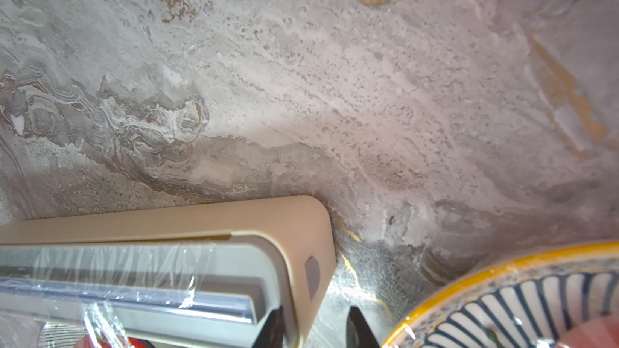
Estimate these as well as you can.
**Question:** What's the depth of the bowl at (498, 270) in this frame? Reply in plain English.
**Answer:** From the lens, the bowl at (498, 270) is about 0.089 m away.

**Question:** Could you tell me how far to the left or right the bowl at (498, 270) is from the fingers? Reply in plain English.
**Answer:** To line the gripper up with the bowl at (498, 270), it needs to move 0.065 m to the right.

**Question:** Looking through the gripper camera, what's the vertical distance between the gripper's aim line and the bowl at (498, 270)? Reply in plain English.
**Answer:** To line the gripper up with the bowl at (498, 270) in its own frame, it must move 0.021 m up.

